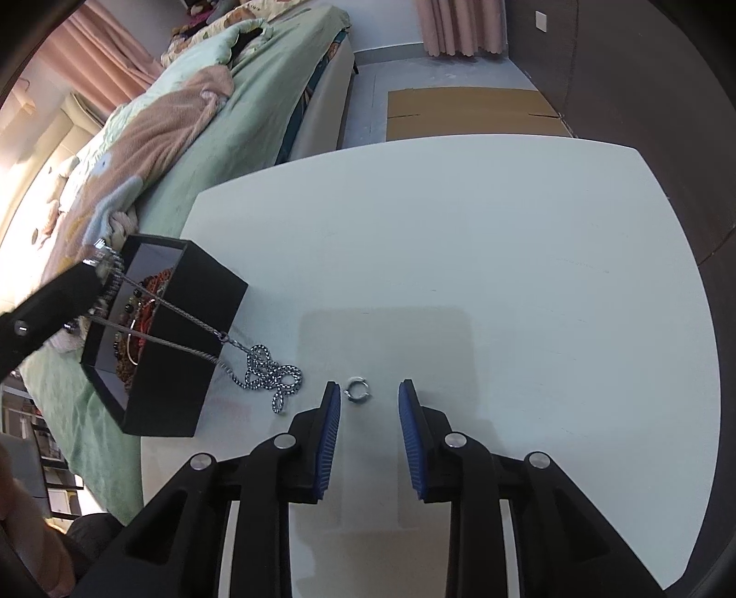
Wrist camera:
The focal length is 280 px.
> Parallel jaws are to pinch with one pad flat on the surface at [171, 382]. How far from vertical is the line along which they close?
about 87°
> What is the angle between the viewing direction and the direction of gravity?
about 26°
